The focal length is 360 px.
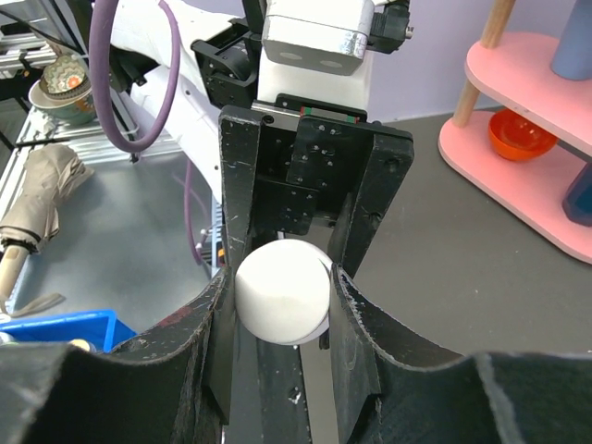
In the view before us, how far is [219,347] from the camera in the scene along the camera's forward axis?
0.086m

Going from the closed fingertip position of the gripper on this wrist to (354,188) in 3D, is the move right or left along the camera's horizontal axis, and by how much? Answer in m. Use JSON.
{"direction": "right", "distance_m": 0.037}

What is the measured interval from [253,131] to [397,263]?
1.562ft

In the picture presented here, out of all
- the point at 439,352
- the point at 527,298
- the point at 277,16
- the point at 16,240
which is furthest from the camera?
the point at 16,240

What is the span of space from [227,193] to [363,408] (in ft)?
0.472

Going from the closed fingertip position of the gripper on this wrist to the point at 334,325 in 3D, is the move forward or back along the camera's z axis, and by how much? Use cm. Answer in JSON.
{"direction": "back", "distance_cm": 3.4}

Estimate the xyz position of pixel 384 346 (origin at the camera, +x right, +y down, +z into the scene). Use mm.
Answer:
(18, 25, 74)

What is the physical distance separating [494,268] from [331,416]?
0.345 m

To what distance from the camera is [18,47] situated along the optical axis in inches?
40.50

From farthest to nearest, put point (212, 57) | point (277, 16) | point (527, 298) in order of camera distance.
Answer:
point (527, 298)
point (212, 57)
point (277, 16)

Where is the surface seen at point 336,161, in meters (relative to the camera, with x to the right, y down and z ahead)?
(0.023, -0.036, 0.203)

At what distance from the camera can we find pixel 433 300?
0.562 meters

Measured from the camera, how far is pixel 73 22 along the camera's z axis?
1.884 ft

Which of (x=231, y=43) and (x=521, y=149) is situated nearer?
(x=231, y=43)

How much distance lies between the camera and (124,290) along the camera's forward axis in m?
0.604

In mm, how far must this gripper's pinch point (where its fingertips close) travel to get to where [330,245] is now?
95

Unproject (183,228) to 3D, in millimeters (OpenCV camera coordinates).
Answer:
(-206, 7, 666)

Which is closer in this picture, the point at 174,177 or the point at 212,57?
the point at 212,57

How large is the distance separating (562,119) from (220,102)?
463 mm

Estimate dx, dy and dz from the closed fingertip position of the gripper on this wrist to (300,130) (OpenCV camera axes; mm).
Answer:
(6, -69, 40)

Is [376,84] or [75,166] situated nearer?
[75,166]

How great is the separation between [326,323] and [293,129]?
0.108m

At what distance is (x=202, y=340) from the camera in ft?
0.260

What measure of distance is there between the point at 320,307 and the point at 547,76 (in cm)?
59.9

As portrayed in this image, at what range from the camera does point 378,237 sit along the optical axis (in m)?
0.632

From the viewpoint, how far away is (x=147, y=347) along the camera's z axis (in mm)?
70

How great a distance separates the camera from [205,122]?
48.4 centimetres
